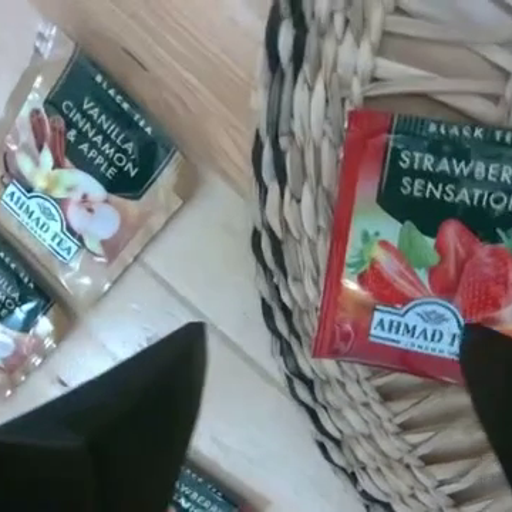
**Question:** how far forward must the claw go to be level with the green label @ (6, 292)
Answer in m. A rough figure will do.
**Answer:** 0.07 metres in the pointing direction.

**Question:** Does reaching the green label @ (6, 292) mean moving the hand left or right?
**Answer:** For the green label @ (6, 292), it's left.

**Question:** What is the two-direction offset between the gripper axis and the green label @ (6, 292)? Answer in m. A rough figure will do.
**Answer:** Move 0.12 metres to the left and 0.02 metres down.

